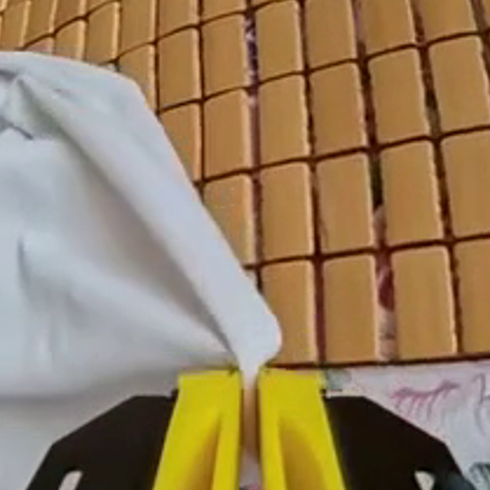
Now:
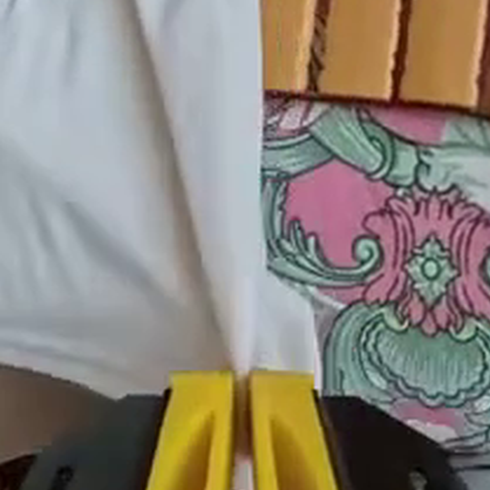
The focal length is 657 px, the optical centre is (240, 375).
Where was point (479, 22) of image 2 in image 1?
[307, 299]
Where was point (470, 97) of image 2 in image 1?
[309, 355]
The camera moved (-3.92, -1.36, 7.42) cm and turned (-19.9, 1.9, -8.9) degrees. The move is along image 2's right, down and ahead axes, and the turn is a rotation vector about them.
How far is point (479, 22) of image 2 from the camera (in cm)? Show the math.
Match in image 1: (307, 299)
Lens distortion: too large to triangulate
Depth ≈ 16.9 cm
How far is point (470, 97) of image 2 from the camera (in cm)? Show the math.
Match in image 1: (309, 355)
Lens distortion: too large to triangulate
Depth ≈ 17.4 cm
